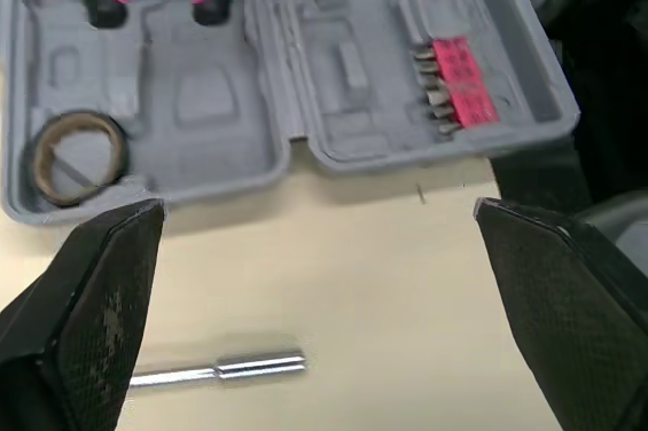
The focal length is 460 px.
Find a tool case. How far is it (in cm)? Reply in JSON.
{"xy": [312, 62], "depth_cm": 21.7}
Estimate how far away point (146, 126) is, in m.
0.21
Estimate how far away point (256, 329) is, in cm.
18.7
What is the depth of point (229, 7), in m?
0.14
